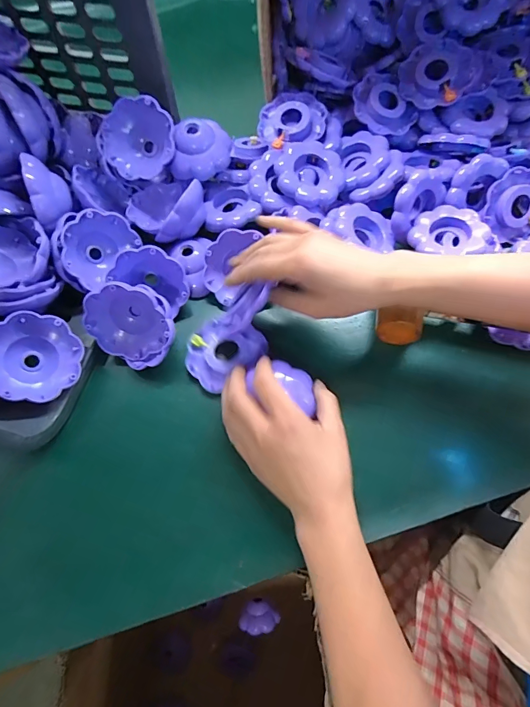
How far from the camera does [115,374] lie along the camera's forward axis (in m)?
0.407

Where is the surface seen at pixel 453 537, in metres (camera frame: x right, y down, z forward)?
(0.190, 0.185, 0.379)

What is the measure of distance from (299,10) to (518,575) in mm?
661

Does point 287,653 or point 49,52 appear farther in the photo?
point 287,653

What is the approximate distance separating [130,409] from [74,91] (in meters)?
0.403

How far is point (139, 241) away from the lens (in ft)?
1.431

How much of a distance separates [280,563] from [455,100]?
56.0 centimetres

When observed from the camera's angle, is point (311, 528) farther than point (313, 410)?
No

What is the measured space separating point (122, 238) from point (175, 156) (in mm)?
117

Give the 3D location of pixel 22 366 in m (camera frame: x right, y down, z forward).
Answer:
(-0.244, 0.013, 0.381)

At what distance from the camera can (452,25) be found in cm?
47.1

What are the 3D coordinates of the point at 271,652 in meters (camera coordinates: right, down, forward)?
(0.017, 0.737, 0.931)

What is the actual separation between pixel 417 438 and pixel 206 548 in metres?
0.236

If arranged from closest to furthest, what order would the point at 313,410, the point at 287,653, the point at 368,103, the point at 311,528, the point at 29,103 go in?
the point at 311,528 < the point at 313,410 < the point at 29,103 < the point at 368,103 < the point at 287,653

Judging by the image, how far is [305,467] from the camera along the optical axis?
1.016 feet

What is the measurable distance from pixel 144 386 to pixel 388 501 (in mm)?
272

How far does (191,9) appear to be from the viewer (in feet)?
2.535

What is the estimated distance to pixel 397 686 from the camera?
25.1 cm

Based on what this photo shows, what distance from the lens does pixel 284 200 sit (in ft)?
1.487

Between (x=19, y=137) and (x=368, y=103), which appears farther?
(x=368, y=103)

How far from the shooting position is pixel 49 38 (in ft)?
1.371

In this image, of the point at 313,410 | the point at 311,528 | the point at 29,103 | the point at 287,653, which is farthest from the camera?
the point at 287,653

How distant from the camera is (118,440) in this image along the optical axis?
1.264 ft
